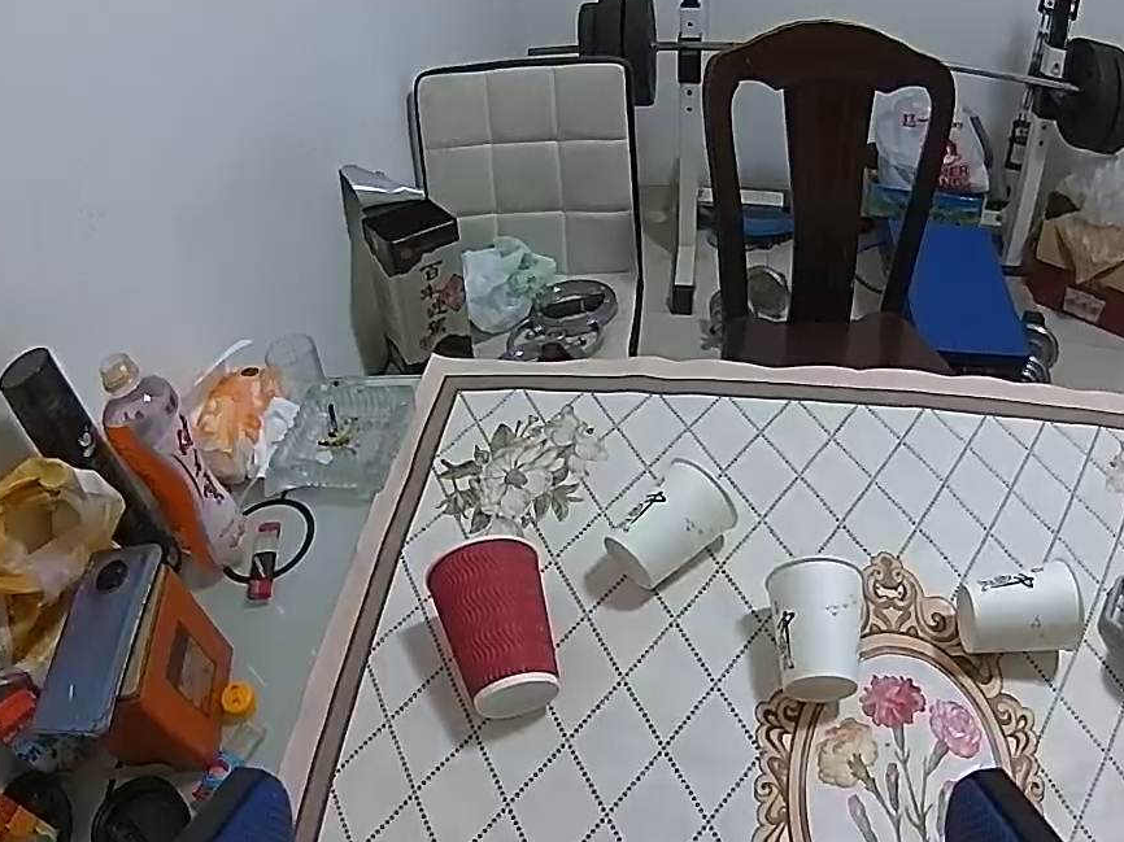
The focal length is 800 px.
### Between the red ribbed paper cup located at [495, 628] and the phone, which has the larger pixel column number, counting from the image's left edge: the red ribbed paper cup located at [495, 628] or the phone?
The red ribbed paper cup

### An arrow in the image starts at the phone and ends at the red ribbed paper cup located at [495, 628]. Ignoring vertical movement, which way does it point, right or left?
Right

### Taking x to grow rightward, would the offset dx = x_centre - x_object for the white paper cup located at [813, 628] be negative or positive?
Negative

